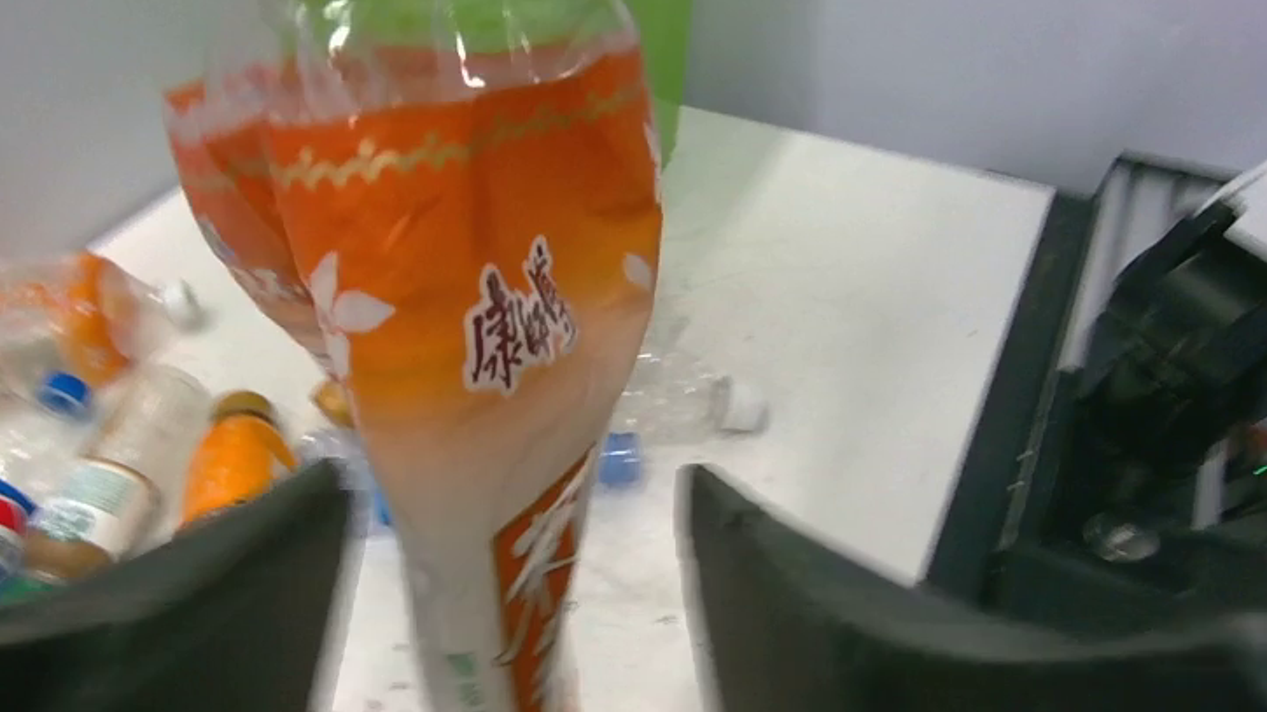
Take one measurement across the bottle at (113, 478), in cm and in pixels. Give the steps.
Real size: about 5.3 cm
Edges: (82, 456), (157, 511)
Apparent size = sqrt((157 - 82)^2 + (511 - 456)^2) = 93 px
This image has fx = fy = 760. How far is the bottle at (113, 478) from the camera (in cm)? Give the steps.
Distance = focal length * real size / apparent size = 760 * 5.3 / 93 = 43.3 cm
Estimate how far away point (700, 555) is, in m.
0.098
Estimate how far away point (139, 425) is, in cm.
46.5
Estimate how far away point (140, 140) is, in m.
0.679
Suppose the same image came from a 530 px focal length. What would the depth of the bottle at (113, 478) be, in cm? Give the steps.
Distance = focal length * real size / apparent size = 530 * 5.3 / 93 = 30.2 cm
